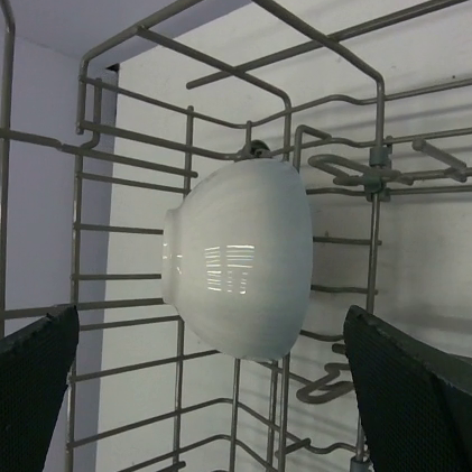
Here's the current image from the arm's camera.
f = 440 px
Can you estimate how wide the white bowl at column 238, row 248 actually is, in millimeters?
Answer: approximately 78 millimeters
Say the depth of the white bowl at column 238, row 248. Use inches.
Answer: approximately 8.2 inches
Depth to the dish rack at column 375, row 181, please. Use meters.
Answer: approximately 0.230 meters
